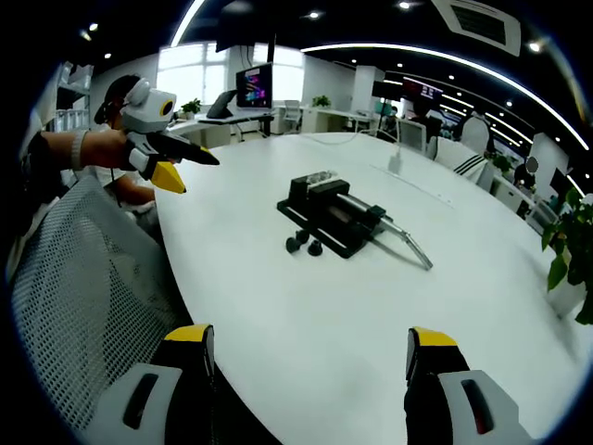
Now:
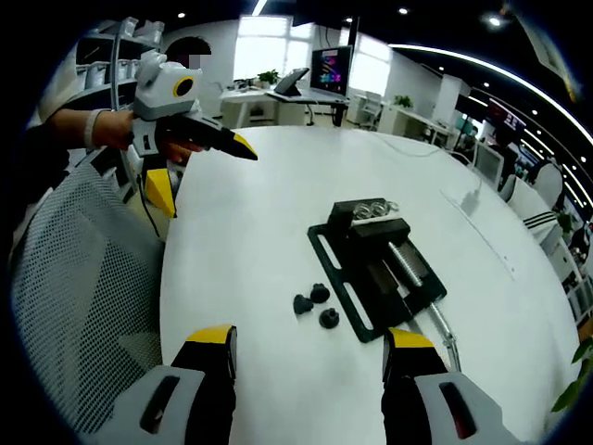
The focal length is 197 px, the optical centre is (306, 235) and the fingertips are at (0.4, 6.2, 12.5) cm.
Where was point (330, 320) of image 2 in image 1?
[317, 248]
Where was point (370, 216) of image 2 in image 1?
[318, 181]
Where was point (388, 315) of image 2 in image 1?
[355, 237]
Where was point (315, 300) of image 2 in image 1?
[301, 241]
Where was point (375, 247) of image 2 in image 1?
[329, 198]
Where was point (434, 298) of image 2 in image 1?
[380, 214]
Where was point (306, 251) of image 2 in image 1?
[279, 218]
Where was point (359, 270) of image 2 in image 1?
[322, 215]
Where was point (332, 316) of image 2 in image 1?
[317, 246]
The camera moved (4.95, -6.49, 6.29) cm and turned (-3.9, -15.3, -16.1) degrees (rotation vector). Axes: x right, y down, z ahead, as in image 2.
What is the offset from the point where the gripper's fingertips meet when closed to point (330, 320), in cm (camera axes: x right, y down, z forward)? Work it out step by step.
Same point in image 1: (317, 248)
Lens distortion: too large to triangulate
Depth by eye ≈ 16.0 cm
Right of the camera ≈ 2.0 cm
Down from the camera ≈ 7.4 cm
From the fingertips = (right, down, depth) - fingertips = (2.0, 7.4, 16.0) - (0.4, 6.2, 12.5) = (1.6, 1.2, 3.5) cm
Is that point where the fingertips would close? no
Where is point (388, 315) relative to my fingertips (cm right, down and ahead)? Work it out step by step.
Same point in image 1: (355, 237)
Lens distortion: too large to triangulate
Depth by eye ≈ 15.8 cm
Right of the camera ≈ 7.4 cm
Down from the camera ≈ 7.3 cm
From the fingertips = (right, down, depth) - fingertips = (7.4, 7.3, 15.8) - (0.4, 6.2, 12.5) = (7.0, 1.1, 3.3) cm
Is that point where the fingertips would close? no
